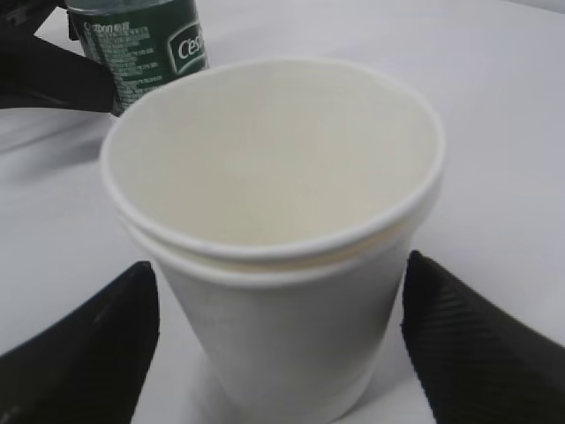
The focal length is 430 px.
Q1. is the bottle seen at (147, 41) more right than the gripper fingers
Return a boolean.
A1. False

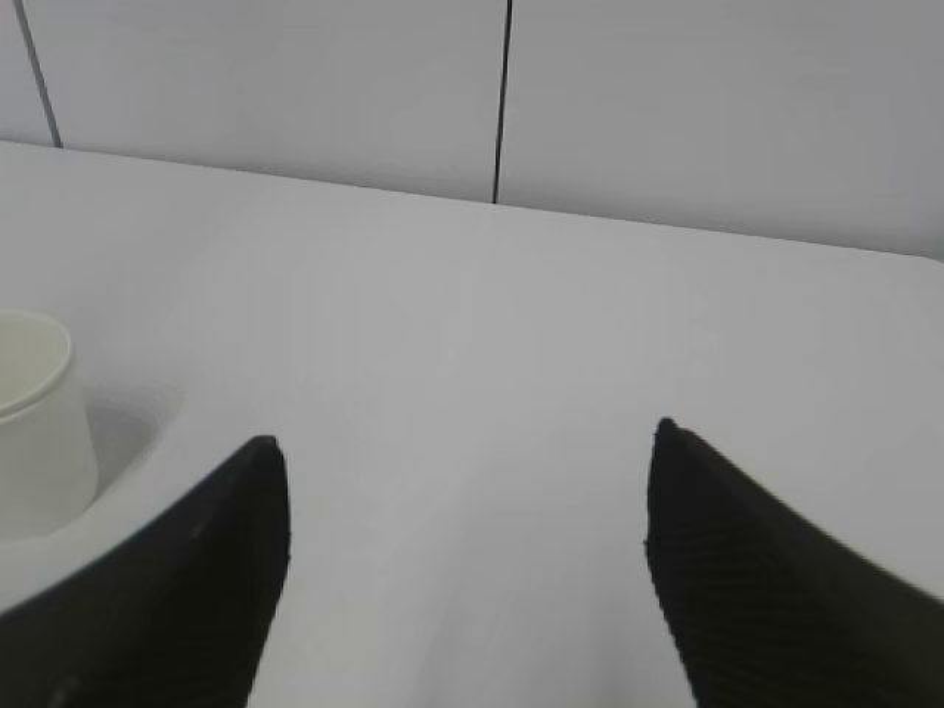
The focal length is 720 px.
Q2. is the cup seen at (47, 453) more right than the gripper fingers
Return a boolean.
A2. False

